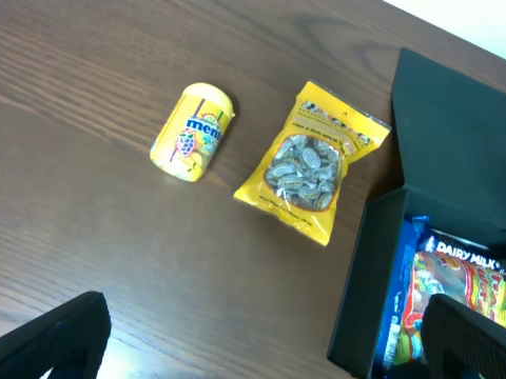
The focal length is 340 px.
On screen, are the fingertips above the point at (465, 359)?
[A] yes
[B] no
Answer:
[A]
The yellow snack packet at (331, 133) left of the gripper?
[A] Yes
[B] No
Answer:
[B]
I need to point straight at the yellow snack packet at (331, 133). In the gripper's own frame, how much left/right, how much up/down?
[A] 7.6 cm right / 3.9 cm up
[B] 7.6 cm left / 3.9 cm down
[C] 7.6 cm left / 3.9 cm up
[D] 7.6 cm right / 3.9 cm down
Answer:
[D]
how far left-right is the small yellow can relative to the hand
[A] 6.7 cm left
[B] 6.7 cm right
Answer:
[A]
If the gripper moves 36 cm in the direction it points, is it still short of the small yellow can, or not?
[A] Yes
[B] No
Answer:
[B]
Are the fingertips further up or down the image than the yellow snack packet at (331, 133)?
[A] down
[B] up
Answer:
[A]
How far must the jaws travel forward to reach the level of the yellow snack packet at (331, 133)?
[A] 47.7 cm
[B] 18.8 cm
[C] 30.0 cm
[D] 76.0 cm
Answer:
[C]
